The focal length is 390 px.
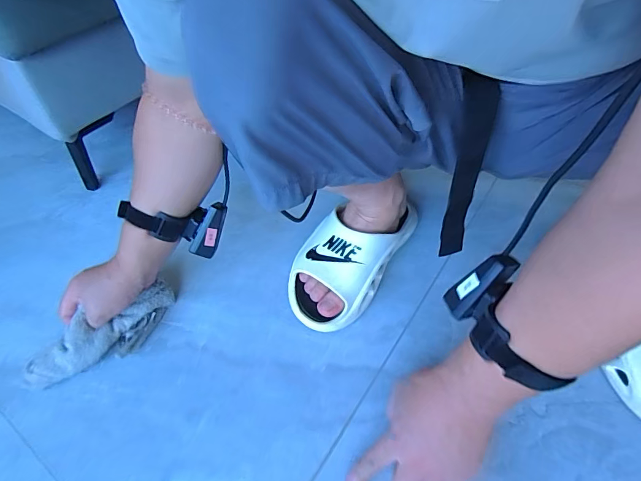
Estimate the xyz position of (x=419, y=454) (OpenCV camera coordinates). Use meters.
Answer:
(0.094, 0.205, 0.381)

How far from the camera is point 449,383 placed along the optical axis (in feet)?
1.197

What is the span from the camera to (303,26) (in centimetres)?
22.4

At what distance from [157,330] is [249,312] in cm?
12.8

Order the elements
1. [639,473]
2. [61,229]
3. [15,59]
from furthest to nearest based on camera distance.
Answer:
[61,229] > [15,59] > [639,473]

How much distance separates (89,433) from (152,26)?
445mm

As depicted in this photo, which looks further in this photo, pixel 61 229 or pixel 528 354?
pixel 61 229

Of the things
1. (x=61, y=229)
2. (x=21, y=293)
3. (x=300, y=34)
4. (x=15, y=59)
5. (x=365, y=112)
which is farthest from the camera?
(x=61, y=229)

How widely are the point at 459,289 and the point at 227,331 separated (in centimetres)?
31.8

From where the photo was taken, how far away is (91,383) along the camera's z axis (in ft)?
1.582

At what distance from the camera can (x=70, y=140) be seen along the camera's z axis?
660 mm

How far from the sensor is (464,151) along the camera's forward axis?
0.408 m

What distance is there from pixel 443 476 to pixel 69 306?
47.3cm

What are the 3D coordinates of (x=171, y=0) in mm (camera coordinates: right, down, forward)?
(-107, -172, 275)

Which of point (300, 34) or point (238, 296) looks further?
point (238, 296)

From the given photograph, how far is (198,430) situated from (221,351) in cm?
9.9

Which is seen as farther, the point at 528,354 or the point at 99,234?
the point at 99,234

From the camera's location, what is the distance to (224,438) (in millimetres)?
446

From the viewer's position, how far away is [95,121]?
2.222 feet

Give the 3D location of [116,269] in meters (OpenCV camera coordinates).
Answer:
(-0.255, 0.036, 0.473)

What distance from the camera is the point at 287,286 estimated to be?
1.843ft

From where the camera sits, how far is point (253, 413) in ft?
1.519

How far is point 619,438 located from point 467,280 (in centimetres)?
28.0
